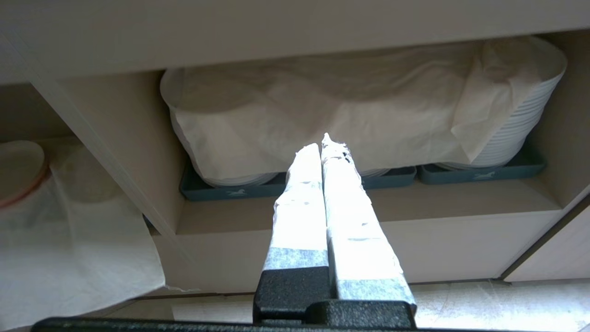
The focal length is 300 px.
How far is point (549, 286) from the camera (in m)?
0.851
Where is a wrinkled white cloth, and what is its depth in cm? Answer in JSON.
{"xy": [416, 103], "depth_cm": 50.2}
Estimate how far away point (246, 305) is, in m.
0.889
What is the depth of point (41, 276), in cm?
63.7
